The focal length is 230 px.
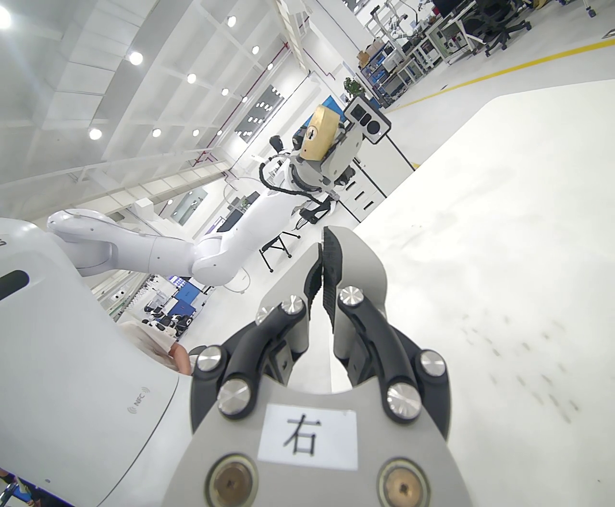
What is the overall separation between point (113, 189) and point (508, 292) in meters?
5.60

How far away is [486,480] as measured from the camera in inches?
5.68

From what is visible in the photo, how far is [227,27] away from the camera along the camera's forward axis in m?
3.59

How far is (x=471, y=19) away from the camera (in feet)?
8.63

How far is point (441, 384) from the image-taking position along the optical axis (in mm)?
64

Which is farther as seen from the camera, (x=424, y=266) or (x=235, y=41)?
(x=235, y=41)

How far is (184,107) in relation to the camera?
423.7cm

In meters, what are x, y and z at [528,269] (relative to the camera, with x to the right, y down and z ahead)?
(0.216, 0.028, 0.217)

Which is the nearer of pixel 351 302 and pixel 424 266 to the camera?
pixel 351 302

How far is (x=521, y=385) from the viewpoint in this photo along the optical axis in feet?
0.54

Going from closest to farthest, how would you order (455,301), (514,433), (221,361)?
(221,361) < (514,433) < (455,301)

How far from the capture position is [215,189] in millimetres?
5442

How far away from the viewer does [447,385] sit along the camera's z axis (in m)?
0.06

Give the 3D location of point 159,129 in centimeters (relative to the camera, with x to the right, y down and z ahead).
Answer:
(-273.1, -205.5, 410.4)

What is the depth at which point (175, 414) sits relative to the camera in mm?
326

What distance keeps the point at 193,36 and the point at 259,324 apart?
468.3 cm

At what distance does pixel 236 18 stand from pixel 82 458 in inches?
206.94

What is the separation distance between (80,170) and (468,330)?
4.92 meters

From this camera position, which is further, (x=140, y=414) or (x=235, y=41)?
(x=235, y=41)

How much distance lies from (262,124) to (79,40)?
3.66 metres

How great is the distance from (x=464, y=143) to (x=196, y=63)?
4.75 meters

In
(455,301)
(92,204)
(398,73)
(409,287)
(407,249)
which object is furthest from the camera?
(398,73)

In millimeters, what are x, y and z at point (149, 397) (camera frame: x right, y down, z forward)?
(-234, 231, 321)
